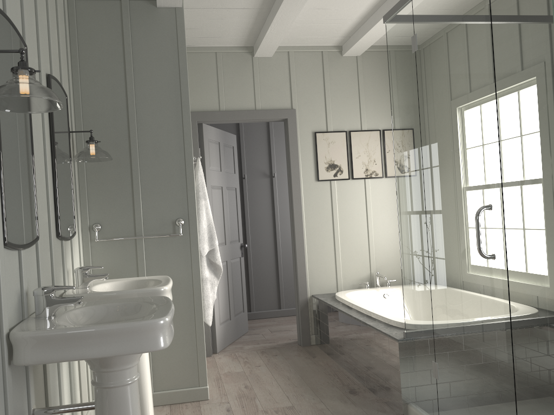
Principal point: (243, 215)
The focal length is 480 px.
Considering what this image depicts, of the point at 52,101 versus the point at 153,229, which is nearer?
the point at 52,101

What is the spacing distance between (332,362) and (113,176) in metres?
2.26

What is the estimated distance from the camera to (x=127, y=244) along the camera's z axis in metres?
3.19

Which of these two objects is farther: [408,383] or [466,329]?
[408,383]

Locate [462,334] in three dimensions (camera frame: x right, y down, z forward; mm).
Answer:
(1026, 561, 2238)

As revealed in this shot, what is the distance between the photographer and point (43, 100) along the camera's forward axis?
1.63 m

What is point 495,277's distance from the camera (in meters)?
1.99

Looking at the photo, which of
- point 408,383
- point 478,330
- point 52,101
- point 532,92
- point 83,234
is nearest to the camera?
point 52,101

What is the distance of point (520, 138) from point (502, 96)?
7.8 inches

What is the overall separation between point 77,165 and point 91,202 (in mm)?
256

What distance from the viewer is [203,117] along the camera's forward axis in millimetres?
4284

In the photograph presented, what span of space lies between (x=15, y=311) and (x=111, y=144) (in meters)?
1.67

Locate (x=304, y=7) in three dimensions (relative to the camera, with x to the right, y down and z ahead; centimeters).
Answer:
(47, -157, 363)

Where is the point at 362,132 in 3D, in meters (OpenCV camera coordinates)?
(1.12, -0.78, 4.52)

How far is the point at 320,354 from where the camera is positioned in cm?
412

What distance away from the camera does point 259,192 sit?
571 centimetres

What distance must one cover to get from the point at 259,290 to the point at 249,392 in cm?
238

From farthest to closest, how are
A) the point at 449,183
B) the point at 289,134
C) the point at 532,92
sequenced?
the point at 289,134, the point at 449,183, the point at 532,92

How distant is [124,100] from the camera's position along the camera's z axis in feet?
10.5

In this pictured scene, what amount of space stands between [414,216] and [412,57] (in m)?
0.85

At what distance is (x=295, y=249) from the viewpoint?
4412 mm

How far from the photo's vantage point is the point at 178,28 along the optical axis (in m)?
3.26
